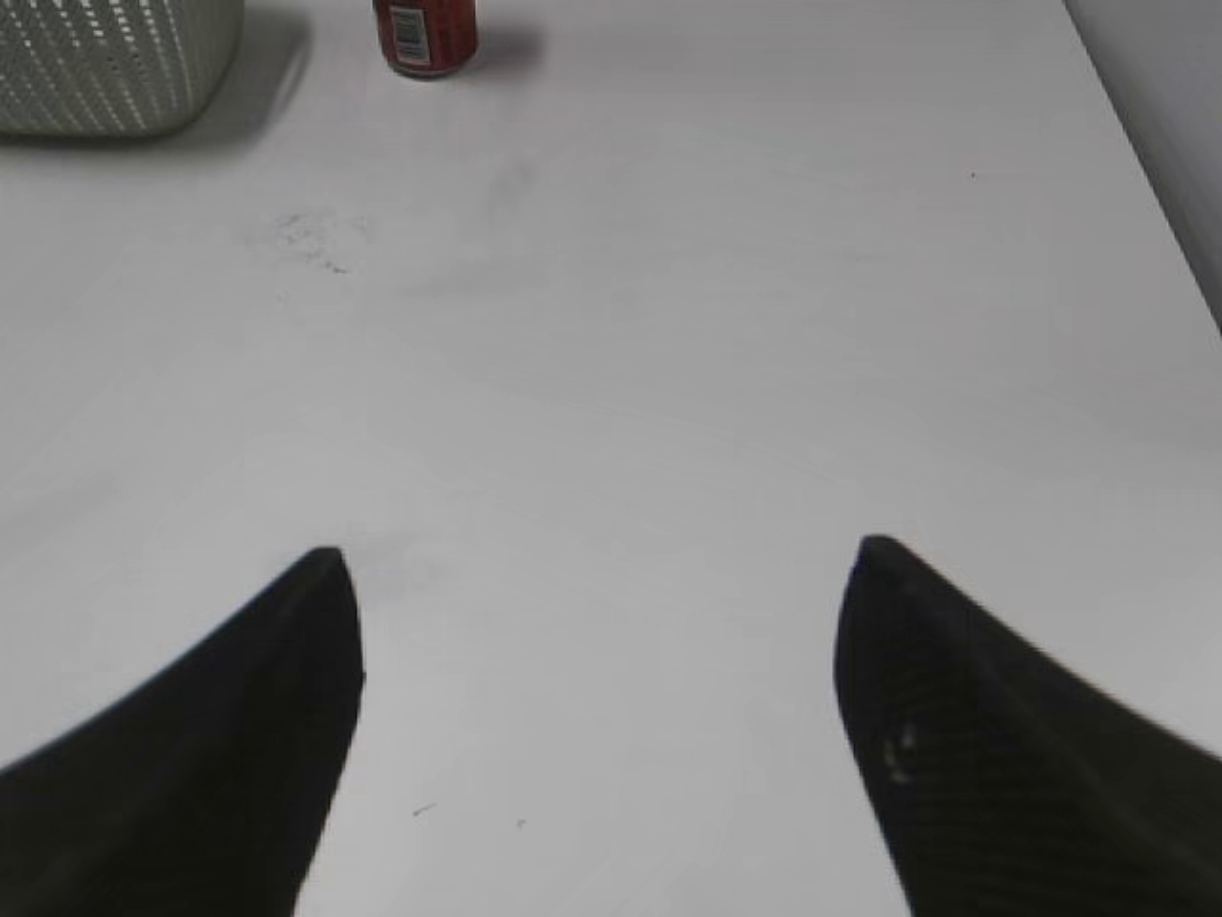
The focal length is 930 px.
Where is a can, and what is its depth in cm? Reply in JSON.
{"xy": [426, 37], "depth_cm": 49.8}
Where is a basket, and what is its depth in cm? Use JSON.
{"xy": [90, 67], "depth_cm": 43.8}
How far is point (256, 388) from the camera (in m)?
0.391
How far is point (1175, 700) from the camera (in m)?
0.314
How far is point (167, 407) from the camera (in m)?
0.384
